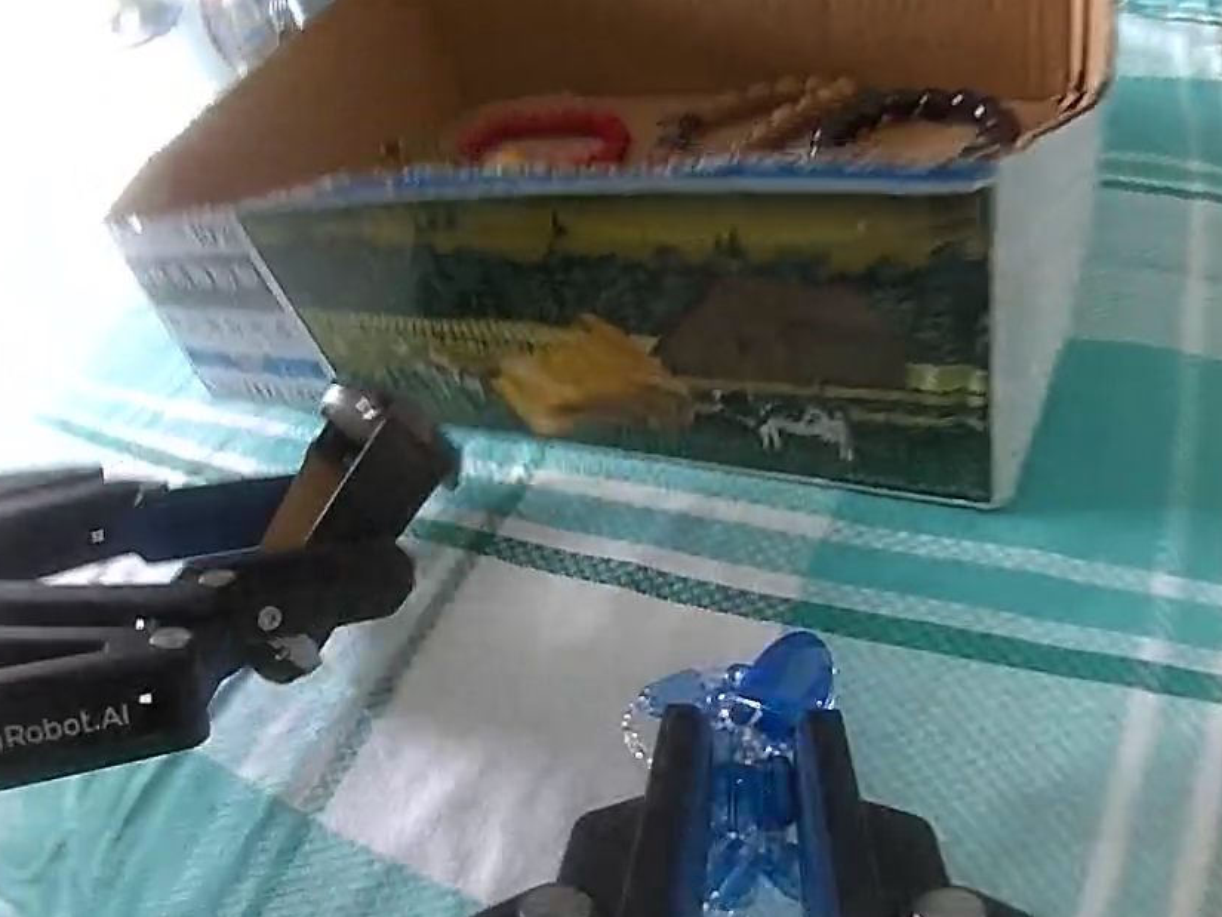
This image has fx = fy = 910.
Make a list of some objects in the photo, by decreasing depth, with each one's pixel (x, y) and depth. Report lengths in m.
red bracelet: [611, 137]; 0.340 m
brown beaded bracelet: [781, 108]; 0.333 m
black beaded bracelet: [996, 128]; 0.283 m

